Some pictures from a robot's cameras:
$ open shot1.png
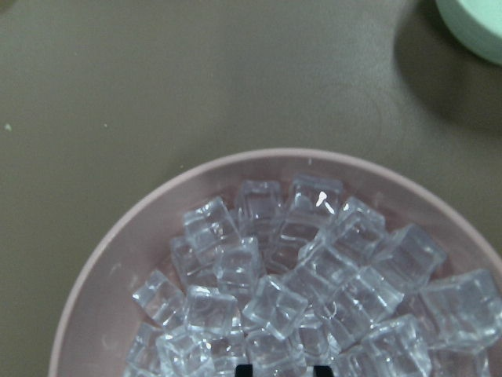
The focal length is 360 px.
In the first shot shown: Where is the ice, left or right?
left
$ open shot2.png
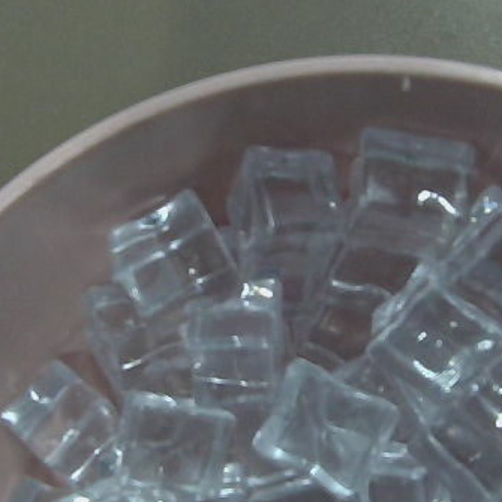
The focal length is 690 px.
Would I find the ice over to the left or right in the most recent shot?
left
